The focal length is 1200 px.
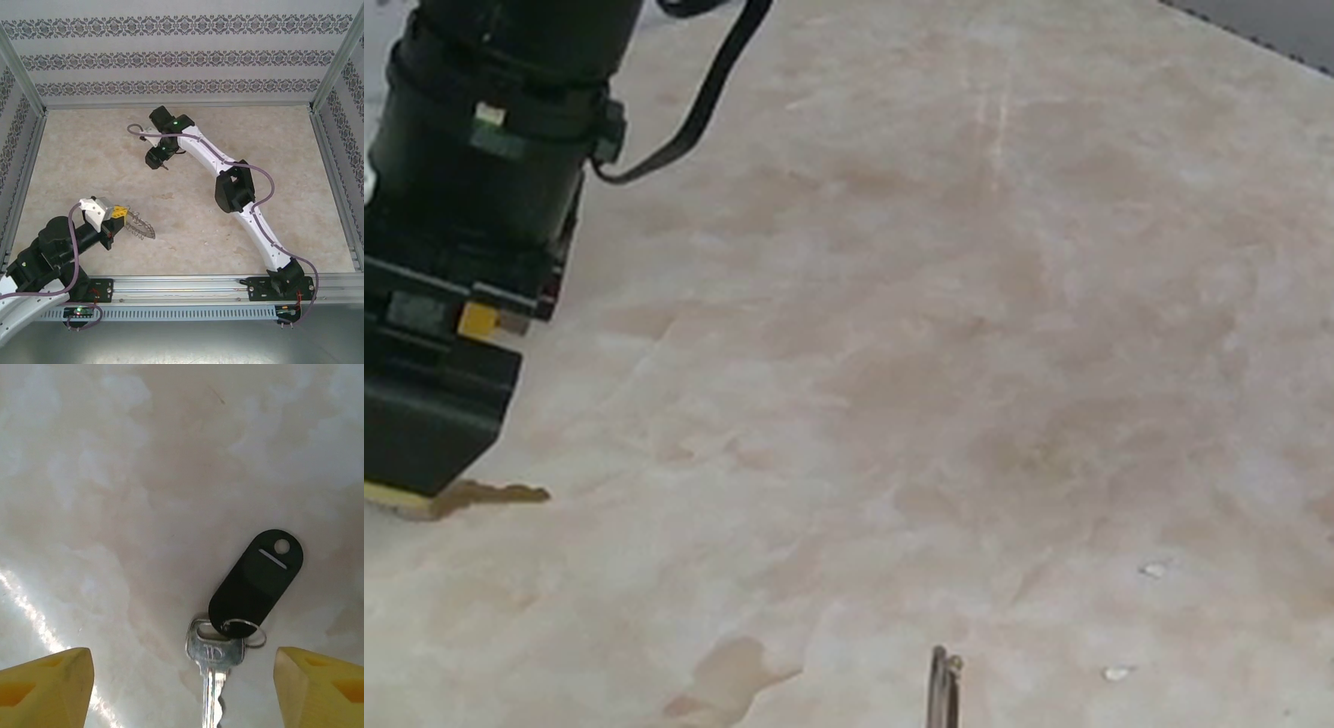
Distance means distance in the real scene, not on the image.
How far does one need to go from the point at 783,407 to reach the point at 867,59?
1.098 ft

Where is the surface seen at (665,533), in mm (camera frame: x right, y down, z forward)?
(-66, 61, 436)

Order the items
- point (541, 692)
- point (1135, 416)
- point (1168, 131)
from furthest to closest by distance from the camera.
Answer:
point (1168, 131)
point (1135, 416)
point (541, 692)

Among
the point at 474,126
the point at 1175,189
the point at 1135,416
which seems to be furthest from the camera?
the point at 1175,189

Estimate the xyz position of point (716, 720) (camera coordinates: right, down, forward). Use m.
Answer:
(-0.041, 0.112, 0.374)

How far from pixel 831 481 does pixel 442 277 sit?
0.586ft

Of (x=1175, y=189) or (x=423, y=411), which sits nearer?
(x=423, y=411)

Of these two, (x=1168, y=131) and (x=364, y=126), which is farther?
(x=1168, y=131)

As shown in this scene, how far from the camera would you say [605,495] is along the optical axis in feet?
1.472

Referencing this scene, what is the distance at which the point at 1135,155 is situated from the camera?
2.206 feet

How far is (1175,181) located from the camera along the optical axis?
2.140 feet

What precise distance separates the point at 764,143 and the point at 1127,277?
0.698 ft

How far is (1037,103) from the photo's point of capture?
714 mm

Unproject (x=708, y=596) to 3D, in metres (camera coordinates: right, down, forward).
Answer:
(-0.048, 0.080, 0.413)

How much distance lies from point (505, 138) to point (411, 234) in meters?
0.039

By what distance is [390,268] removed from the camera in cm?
32.7

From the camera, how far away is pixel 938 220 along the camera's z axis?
1.997 ft

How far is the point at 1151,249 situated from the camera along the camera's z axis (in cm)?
59.5

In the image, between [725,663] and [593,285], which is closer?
[725,663]

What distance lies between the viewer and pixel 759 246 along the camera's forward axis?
58.1 centimetres

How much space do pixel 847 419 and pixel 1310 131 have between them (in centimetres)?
39.2

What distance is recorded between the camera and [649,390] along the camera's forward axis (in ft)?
1.625

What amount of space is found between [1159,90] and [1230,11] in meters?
0.201
